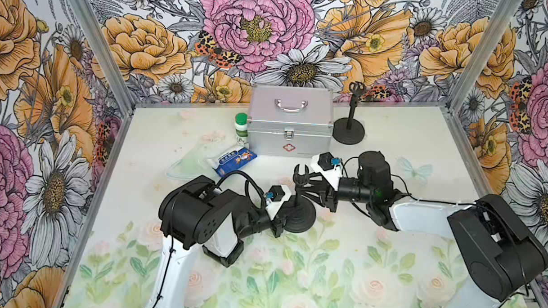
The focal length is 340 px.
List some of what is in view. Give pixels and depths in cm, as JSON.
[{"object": "black round stand base", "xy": [340, 130], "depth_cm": 115.7}, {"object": "green capped white bottle", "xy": [240, 123], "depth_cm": 105.6}, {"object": "blue snack packet", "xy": [231, 162], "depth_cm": 105.1}, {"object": "clear plastic bag", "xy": [199, 162], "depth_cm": 107.6}]
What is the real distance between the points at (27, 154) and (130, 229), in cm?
31.6
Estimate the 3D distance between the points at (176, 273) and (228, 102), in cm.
77.1
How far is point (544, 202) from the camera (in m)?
0.862
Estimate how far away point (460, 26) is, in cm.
103.5
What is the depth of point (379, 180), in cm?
72.6
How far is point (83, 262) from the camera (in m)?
0.884
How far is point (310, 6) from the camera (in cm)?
98.4
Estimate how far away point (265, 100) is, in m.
1.024
